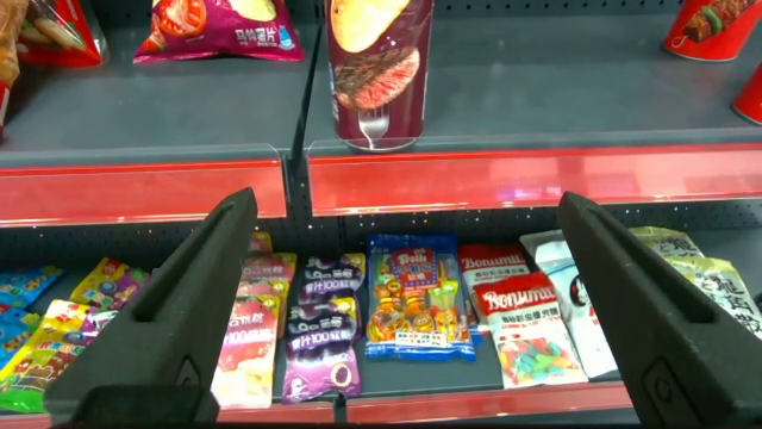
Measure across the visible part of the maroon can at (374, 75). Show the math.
Physical size ≈ 6.1 cm
Endpoints: (330, 75), (426, 75)
Apparent size = 426 - 330 = 96 px
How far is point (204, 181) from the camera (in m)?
0.266
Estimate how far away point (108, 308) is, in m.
0.659
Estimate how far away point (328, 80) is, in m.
0.348
